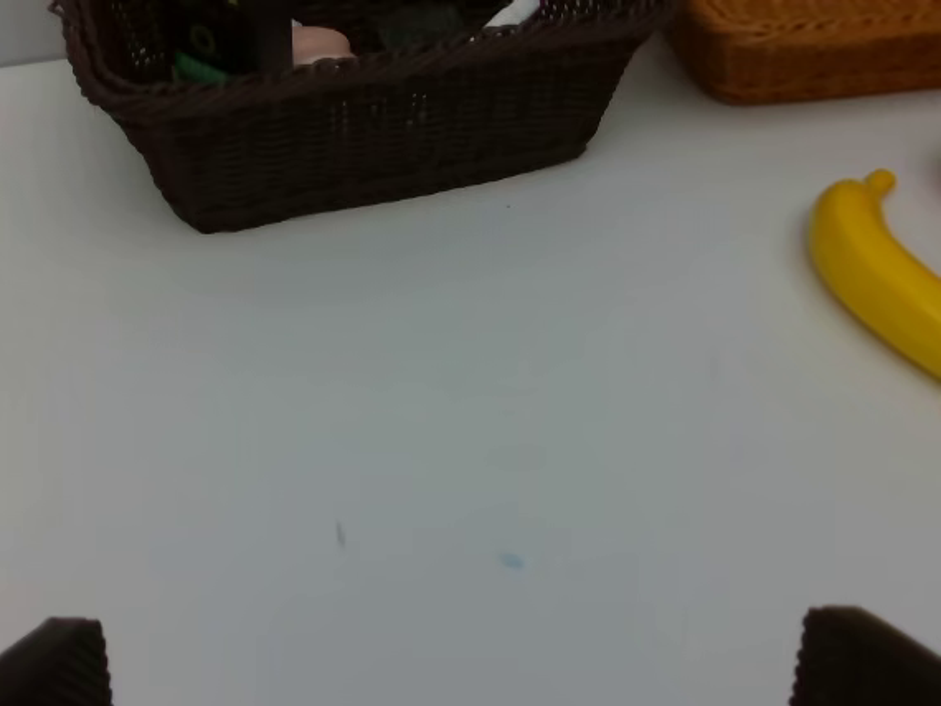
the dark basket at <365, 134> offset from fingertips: 27 mm to the left; 8 mm up; 374 mm forward
